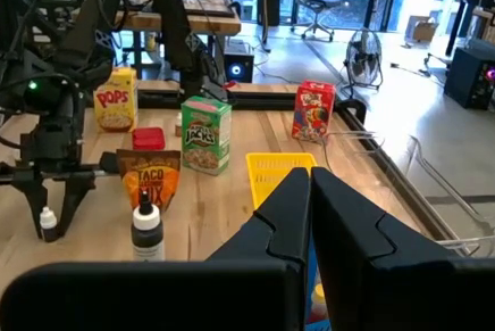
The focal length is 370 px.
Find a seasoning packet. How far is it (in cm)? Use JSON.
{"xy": [149, 167], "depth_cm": 48.7}
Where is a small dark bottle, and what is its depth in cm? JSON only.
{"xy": [149, 246], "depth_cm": 40.3}
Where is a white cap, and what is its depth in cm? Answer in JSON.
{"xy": [48, 218], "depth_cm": 46.6}
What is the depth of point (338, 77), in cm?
339.2
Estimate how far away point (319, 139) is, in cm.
77.0
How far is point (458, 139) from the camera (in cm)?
271.7
